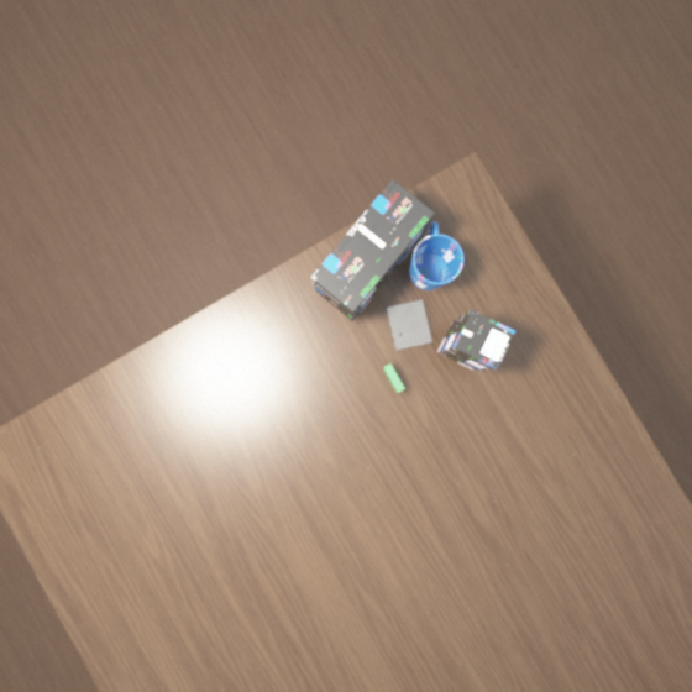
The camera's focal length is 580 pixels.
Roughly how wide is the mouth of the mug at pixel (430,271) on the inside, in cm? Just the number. 8.6
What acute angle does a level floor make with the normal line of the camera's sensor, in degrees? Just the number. 87
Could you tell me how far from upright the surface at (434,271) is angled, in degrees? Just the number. 90
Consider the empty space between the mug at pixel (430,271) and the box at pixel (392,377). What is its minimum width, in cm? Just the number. 16.2
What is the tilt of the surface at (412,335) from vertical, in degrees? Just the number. 90
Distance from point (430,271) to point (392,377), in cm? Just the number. 23.0
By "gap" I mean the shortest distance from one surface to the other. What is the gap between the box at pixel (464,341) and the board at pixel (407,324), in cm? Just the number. 1.9
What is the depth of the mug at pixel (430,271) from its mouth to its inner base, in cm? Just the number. 11.5
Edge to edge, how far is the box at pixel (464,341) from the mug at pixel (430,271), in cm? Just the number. 6.5
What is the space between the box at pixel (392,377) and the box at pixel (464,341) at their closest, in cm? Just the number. 9.5
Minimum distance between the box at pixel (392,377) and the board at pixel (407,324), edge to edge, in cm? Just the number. 3.0
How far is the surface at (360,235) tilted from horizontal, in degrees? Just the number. 0
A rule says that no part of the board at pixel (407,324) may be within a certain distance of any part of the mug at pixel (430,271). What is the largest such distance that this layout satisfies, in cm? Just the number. 2.1
